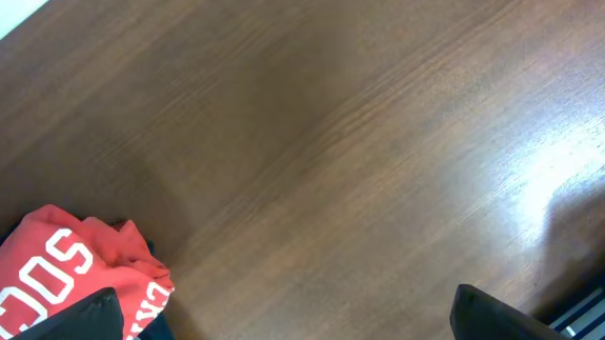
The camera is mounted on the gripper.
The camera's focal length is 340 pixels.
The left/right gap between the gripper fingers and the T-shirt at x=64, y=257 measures 23.1 centimetres left.
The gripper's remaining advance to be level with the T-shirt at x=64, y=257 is 20.7 centimetres.
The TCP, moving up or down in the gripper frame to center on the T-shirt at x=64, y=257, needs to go 14.8 centimetres down.
